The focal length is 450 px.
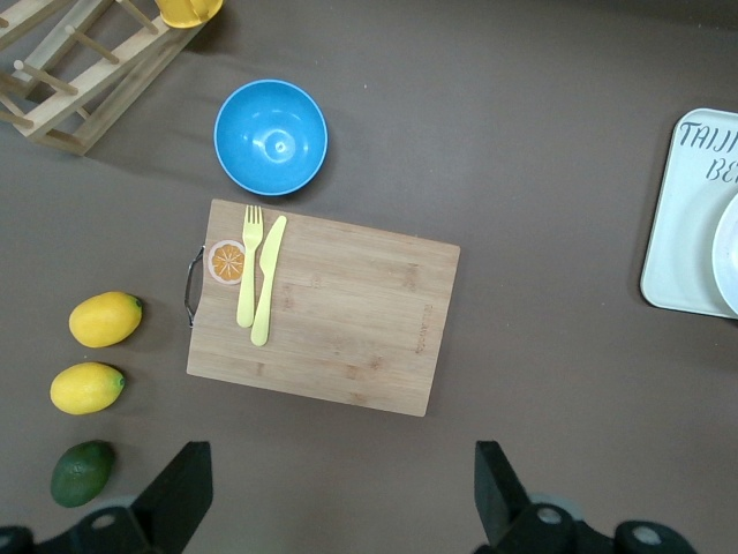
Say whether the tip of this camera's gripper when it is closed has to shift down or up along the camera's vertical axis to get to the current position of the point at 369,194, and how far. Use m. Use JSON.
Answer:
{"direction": "up", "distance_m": 0.177}

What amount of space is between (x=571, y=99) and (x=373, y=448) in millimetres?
542

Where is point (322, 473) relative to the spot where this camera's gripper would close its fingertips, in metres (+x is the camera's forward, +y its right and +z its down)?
(0.467, -0.061, 0.210)

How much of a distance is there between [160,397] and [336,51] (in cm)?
52.0

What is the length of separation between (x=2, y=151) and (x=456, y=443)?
72.1 centimetres

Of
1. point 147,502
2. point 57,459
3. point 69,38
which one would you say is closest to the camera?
point 147,502

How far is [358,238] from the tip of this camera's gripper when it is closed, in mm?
436

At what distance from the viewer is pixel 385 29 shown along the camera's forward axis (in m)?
0.569

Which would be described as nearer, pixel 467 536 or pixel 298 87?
pixel 298 87

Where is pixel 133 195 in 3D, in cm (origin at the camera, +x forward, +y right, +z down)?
(58.6, -31.6, -11.4)

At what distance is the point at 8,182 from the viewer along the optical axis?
0.581m

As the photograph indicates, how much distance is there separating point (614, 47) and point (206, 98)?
533 millimetres

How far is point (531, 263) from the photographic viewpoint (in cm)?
60.5

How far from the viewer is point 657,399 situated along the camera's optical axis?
0.626 meters

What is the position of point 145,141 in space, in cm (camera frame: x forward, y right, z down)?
(57.9, -29.6, -18.3)

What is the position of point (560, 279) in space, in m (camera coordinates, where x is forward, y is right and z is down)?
(0.608, 0.257, -0.003)

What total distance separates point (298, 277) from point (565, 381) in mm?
397

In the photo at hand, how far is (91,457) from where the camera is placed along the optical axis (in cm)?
57.8

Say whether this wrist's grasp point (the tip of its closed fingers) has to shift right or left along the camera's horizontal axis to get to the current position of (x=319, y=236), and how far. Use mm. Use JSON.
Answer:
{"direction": "left", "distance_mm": 58}

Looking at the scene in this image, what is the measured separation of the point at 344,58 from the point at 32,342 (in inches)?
22.28

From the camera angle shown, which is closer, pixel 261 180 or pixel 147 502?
pixel 147 502

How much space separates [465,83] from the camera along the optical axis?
0.578 m

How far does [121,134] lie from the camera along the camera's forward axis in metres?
0.578

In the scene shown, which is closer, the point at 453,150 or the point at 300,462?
the point at 453,150

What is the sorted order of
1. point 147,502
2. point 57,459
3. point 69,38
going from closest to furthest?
point 147,502 < point 69,38 < point 57,459

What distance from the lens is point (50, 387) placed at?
611 millimetres

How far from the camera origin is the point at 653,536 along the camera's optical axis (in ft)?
0.306
